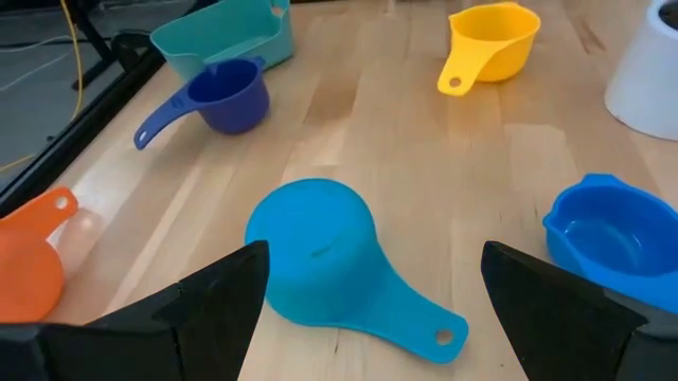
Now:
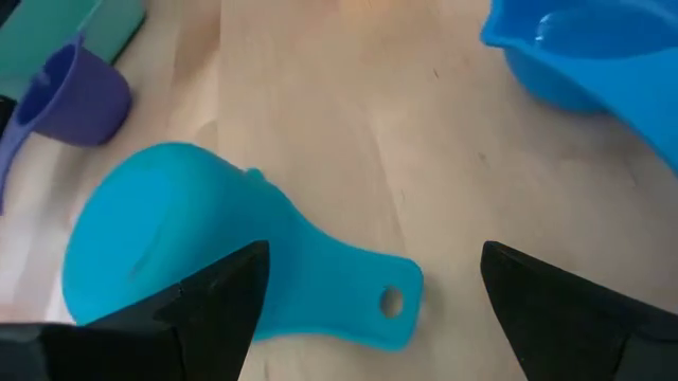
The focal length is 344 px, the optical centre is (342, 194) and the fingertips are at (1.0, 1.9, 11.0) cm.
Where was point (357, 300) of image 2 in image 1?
[418, 327]
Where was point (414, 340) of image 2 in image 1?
[455, 362]
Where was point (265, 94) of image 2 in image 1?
[378, 166]
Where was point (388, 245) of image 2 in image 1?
[442, 300]
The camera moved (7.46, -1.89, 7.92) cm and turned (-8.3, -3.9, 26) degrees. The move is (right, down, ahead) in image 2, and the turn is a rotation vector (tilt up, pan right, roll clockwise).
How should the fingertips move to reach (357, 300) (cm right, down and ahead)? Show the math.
Same point in image 1: (418, 327)
Lens distortion: small
With the camera's turn undone = (418, 327) rotated by (8.3, 3.9, -26) degrees = (478, 226)
Parallax in x = 478 - 357 = 121 px
Pixels from centre = 478 - 342 = 136 px
Depth = (focal length * move right - pixels from centre * move ahead) / parallax = (344 * 7.46 - 136 * 7.92) / 121 = (2566.24 - 1077.12) / 121 = 1489.12 / 121 = 12.3 cm
Right of the camera = (x - centre x) * depth / focal length = (357 - 342) * 12.3 / 344 = 0.5 cm
Down from the camera = (y - centre y) * depth / focal length = (300 - 194) * 12.3 / 344 = 3.8 cm
From the fingertips = (right, down, depth) - fingertips = (0.5, 3.8, 12.3) - (1.0, 1.9, 11.0) = (-0.5, 1.9, 1.3) cm
Between the fingers? no
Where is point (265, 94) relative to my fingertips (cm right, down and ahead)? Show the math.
Same point in image 1: (378, 166)
Lens distortion: small
With the camera's turn undone = (378, 166) rotated by (8.3, 3.9, -26) degrees = (374, 97)
Parallax in x = 374 - 265 = 109 px
Pixels from centre = 374 - 342 = 32 px
Depth = (focal length * move right - pixels from centre * move ahead) / parallax = (344 * 7.46 - 32 * 7.92) / 109 = (2566.24 - 253.44) / 109 = 2312.8 / 109 = 21.2 cm
Right of the camera = (x - centre x) * depth / focal length = (265 - 342) * 21.2 / 344 = -4.7 cm
Down from the camera = (y - centre y) * depth / focal length = (94 - 194) * 21.2 / 344 = -6.2 cm
From the fingertips = (right, down, depth) - fingertips = (-4.7, -6.2, 21.2) - (1.0, 1.9, 11.0) = (-5.7, -8.1, 10.2) cm
Between the fingers? no
